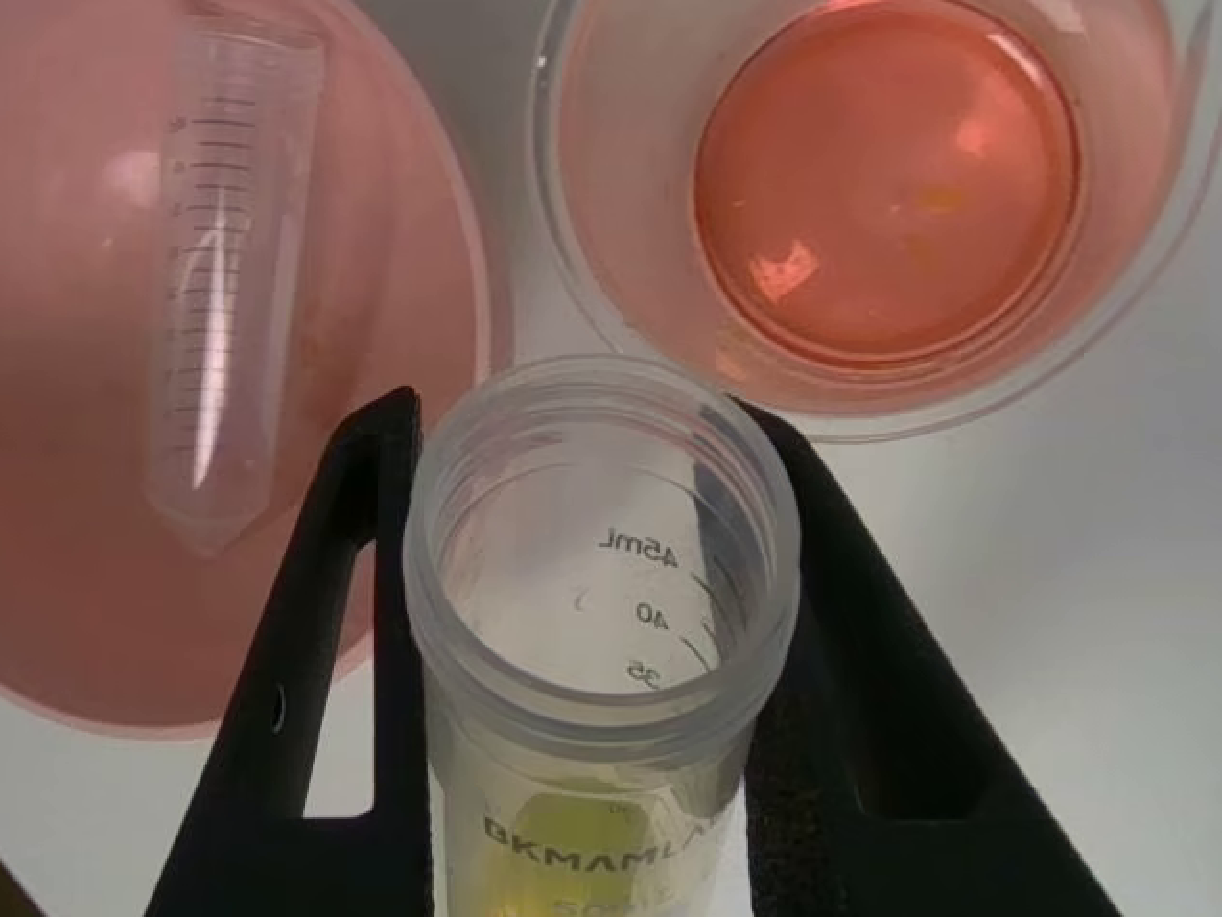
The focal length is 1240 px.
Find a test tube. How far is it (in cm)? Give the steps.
Pixel: (244, 62)
Edge pixels: (162, 279), (297, 296)
Apparent size = sqrt((297 - 162)^2 + (296 - 279)^2) = 136 px
True size: about 2.8 cm
Depth = focal length * true size / apparent size = 1240 * 2.8 / 136 = 25.5 cm
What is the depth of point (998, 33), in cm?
23.5
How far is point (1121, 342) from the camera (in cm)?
23.6
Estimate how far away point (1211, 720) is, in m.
0.239
